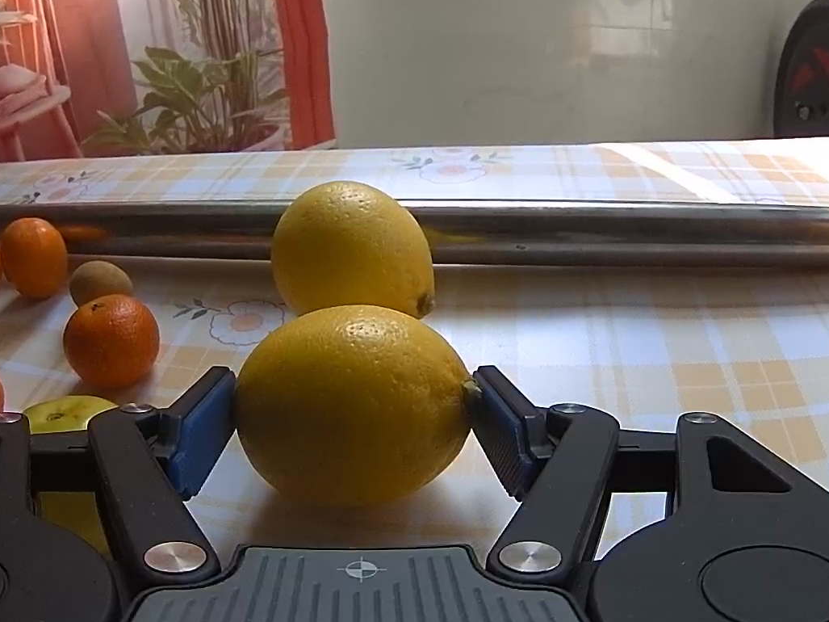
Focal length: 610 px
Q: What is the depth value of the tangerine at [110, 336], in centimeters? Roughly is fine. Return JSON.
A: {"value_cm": 20}
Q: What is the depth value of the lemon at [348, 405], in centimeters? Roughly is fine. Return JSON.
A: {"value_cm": 12}
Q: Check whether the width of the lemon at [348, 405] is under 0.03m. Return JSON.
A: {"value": false}
